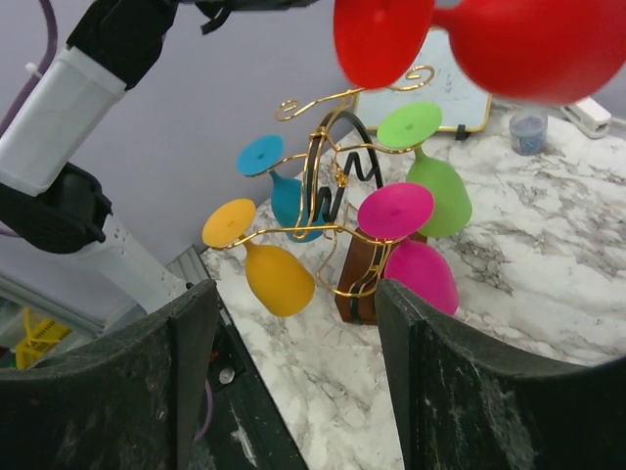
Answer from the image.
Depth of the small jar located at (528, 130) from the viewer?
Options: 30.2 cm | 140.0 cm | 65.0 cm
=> 65.0 cm
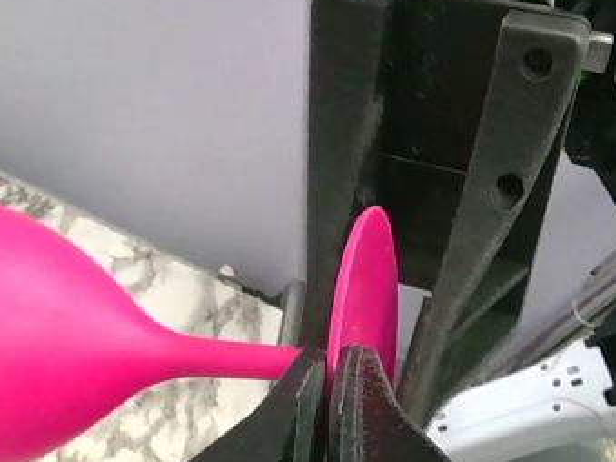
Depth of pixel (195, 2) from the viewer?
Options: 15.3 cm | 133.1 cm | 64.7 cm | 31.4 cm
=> 64.7 cm
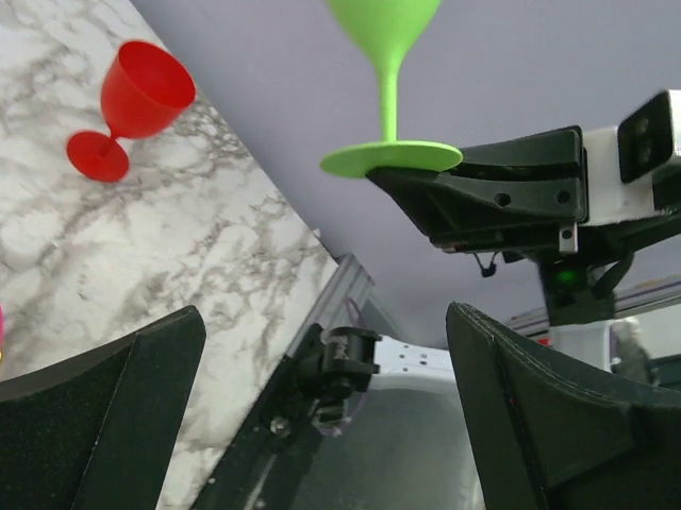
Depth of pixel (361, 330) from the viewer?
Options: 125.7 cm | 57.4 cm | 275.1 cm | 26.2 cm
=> 57.4 cm
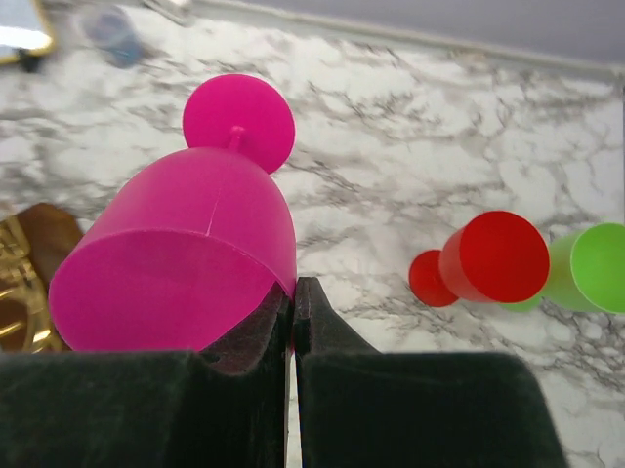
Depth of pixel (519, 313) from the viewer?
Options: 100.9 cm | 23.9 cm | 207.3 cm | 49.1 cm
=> 49.1 cm
